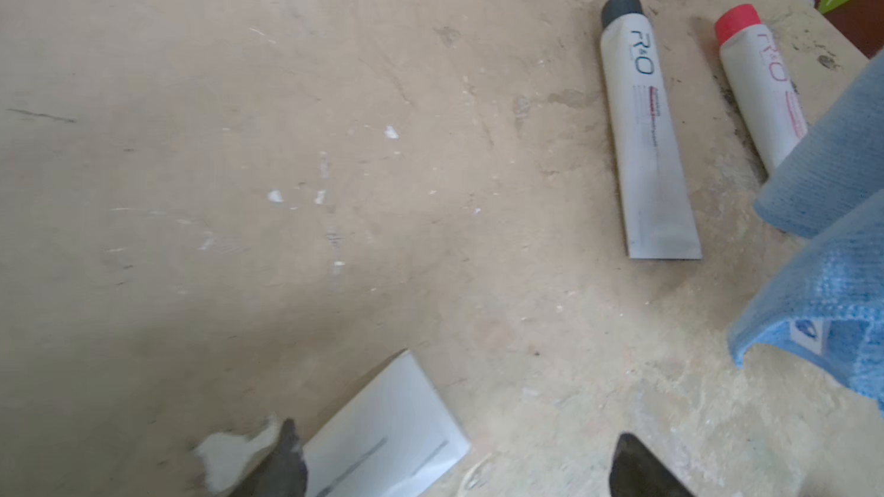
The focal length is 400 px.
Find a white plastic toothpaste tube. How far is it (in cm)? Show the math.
Pixel: (651, 173)
Edges: (613, 132), (672, 124)
Size in the image = sqrt((672 - 613)**2 + (132 - 124)**2) = 60 px
Physical size ~ 3.8 cm
Distance = focal length * physical size / size in the image = 400 * 3.8 / 60 = 25.3 cm
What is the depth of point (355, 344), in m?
0.186
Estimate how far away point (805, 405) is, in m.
0.216
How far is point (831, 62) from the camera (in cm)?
34.0
